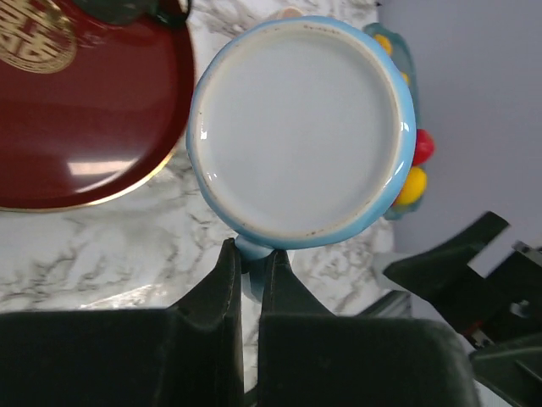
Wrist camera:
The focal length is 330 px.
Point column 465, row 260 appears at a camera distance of 29.3 centimetres.
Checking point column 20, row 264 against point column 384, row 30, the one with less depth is point column 20, row 264.
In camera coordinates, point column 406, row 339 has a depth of 3.2 centimetres.
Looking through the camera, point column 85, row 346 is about 3.2 centimetres away.
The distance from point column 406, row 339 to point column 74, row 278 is 32.8 centimetres.
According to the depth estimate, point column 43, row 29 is 27.8 centimetres from the camera.
